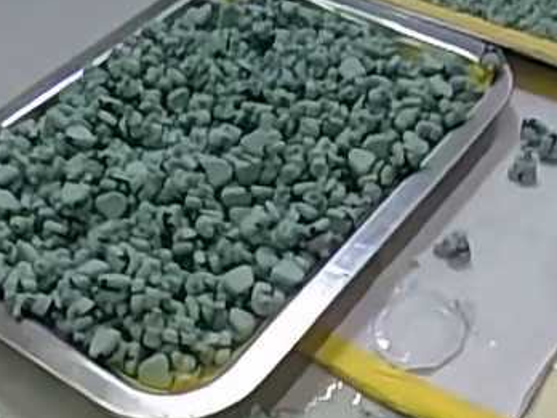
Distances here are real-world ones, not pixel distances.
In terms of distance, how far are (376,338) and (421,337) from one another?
0.059 ft

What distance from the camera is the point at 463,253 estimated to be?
1.239 ft

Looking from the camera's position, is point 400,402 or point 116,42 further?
point 116,42

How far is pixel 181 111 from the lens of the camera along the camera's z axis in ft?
1.425

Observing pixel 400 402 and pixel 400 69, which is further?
pixel 400 69

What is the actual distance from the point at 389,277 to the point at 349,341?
0.041 meters

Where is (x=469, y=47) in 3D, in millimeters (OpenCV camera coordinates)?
(97, -82, 462)

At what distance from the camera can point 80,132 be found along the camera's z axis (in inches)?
15.65

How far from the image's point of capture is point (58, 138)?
399 millimetres

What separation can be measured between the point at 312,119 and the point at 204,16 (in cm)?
11.2

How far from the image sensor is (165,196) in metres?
0.375

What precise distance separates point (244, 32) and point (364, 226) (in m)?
0.141

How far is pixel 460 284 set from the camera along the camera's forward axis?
37.1cm

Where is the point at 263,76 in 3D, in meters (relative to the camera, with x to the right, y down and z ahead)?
(-0.007, -0.064, 0.439)

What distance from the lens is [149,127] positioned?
0.409 meters

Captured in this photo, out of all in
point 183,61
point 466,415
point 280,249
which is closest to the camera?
point 466,415

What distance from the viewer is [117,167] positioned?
1.260 ft

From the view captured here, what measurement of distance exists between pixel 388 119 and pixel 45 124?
155 millimetres

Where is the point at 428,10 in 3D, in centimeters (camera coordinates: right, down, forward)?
(8.1, -10.8, 49.5)

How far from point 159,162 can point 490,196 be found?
149mm

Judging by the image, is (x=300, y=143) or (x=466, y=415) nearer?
(x=466, y=415)

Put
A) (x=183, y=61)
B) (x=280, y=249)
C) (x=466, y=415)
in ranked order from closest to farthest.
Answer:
(x=466, y=415)
(x=280, y=249)
(x=183, y=61)

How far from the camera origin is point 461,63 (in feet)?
1.476
